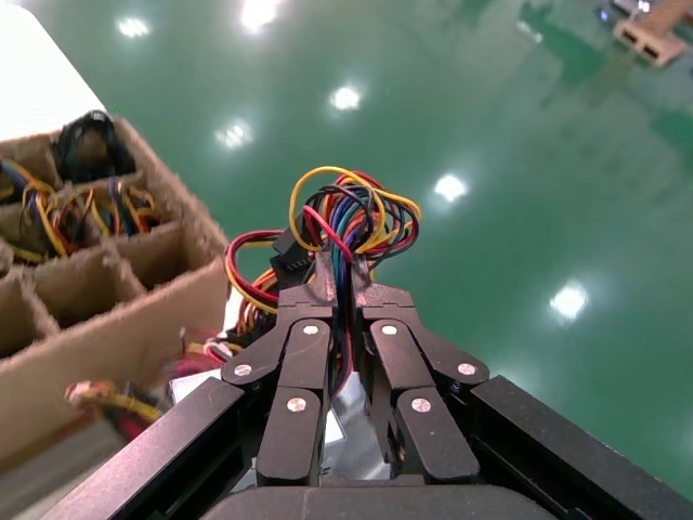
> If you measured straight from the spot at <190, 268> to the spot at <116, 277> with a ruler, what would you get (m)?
0.09 m
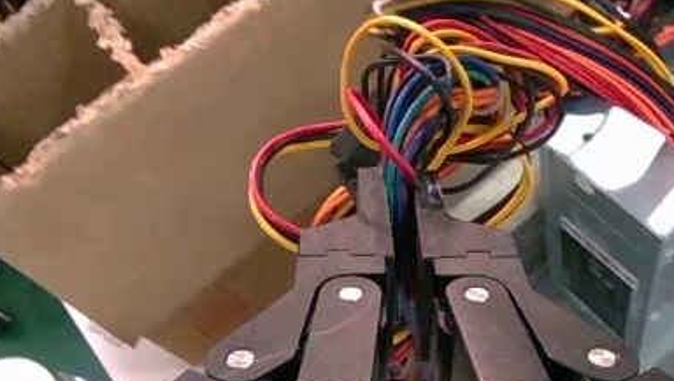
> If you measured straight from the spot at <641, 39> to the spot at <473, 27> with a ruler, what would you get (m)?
0.07 m
